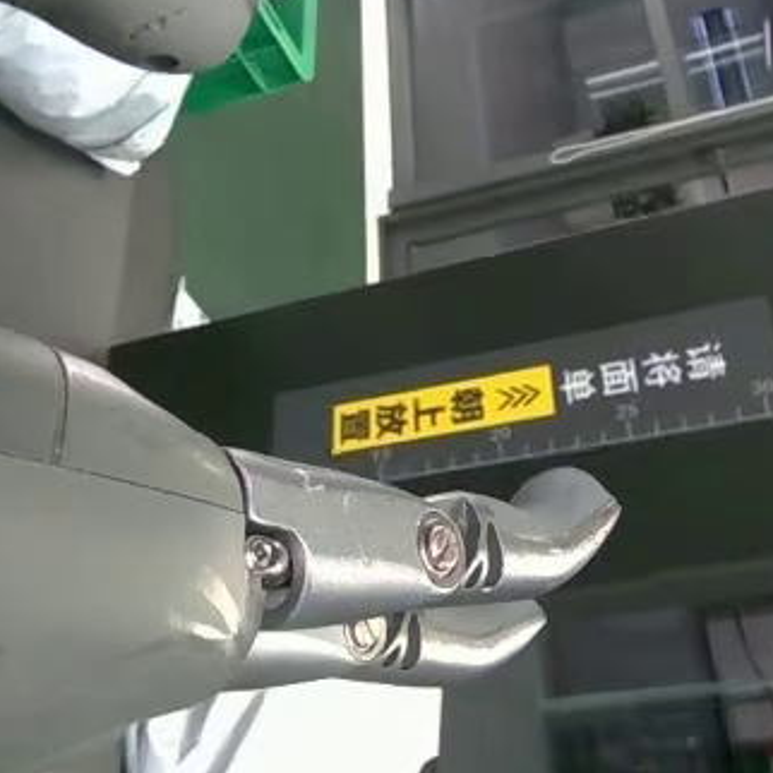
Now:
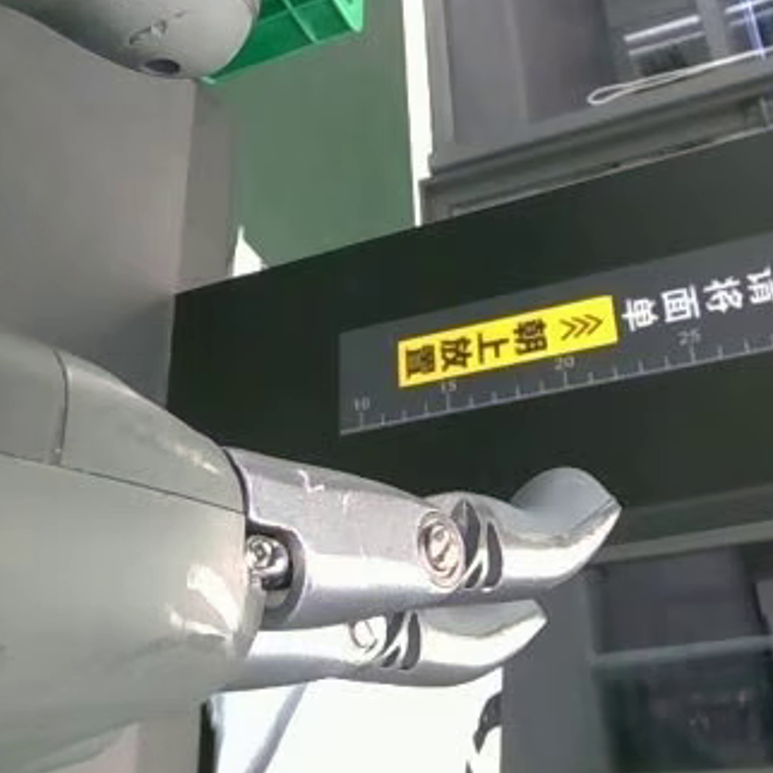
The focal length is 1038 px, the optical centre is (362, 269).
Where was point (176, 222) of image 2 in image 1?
[115, 273]
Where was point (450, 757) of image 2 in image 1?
out of view
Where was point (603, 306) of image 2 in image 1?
[542, 376]
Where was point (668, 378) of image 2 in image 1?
[604, 453]
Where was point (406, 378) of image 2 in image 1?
[340, 443]
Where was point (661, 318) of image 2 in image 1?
[599, 390]
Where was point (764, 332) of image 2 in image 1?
[701, 409]
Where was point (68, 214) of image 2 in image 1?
out of view
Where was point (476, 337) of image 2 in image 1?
[413, 404]
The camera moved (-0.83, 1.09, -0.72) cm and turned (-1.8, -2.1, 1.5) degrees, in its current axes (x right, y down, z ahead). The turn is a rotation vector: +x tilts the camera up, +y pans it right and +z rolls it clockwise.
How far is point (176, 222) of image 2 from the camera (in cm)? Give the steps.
Match in image 1: (115, 273)
Lens distortion: small
Corrected for the turn = (115, 273) rotated by (1.8, 2.1, -1.5) degrees = (155, 246)
Disparity in y = 246 - 222 = 24 px
Pixels from centre = 246 - 269 = -23 px
Depth = (focal length * move down - pixels from centre * move ahead) / disparity = (1038 * 1.09 - (-23) * (-0.72)) / 24 = (1131.42 - 16.56) / 24 = 1114.86 / 24 = 46.5 cm
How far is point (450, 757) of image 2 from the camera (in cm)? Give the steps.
Match in image 1: out of view, so can't triangulate
Depth: about 51.5 cm
